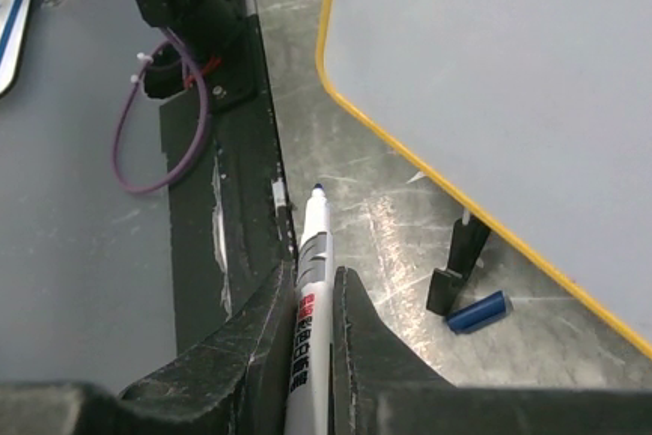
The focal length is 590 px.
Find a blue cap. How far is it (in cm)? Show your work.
Pixel: (476, 312)
Edges: (451, 329), (509, 300)
Size in the image = √((509 − 451)² + (329 − 300)²) = 65 px
Physical size ≈ 4.2 cm
Depth = focal length × physical size ÷ size in the image = 590 × 4.2 ÷ 65 = 38.1 cm
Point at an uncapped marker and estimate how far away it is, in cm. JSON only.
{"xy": [307, 342], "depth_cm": 12.4}
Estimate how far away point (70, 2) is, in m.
0.818
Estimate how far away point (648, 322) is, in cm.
29.2
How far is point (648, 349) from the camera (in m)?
0.299
